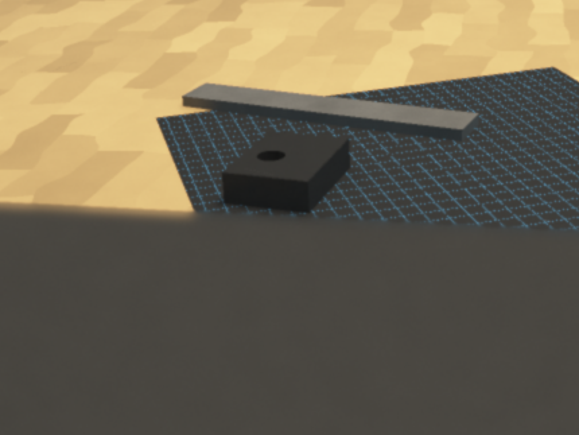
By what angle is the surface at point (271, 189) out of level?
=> roughly 90 degrees
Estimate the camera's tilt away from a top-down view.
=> roughly 65 degrees
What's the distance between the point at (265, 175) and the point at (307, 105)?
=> roughly 0.15 metres
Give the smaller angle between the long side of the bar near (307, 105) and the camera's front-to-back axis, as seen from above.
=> roughly 61 degrees
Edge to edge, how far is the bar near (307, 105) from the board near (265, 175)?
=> roughly 0.06 metres
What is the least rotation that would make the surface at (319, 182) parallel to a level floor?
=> roughly 89 degrees
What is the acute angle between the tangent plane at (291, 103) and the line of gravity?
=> roughly 88 degrees
